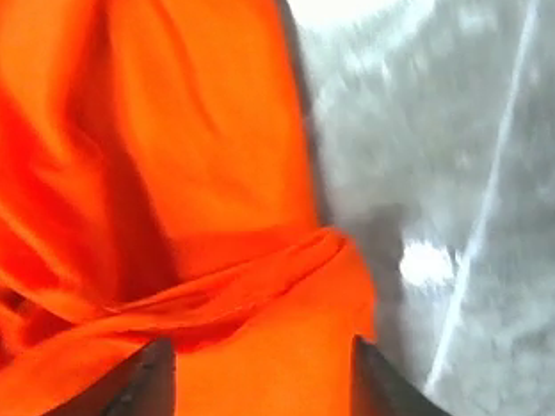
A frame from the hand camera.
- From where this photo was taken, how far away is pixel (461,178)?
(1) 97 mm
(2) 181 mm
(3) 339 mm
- (2) 181 mm
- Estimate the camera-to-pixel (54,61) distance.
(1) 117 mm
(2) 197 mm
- (2) 197 mm
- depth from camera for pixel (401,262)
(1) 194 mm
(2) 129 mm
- (1) 194 mm
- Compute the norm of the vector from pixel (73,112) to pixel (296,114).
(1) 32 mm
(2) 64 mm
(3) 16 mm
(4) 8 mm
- (2) 64 mm
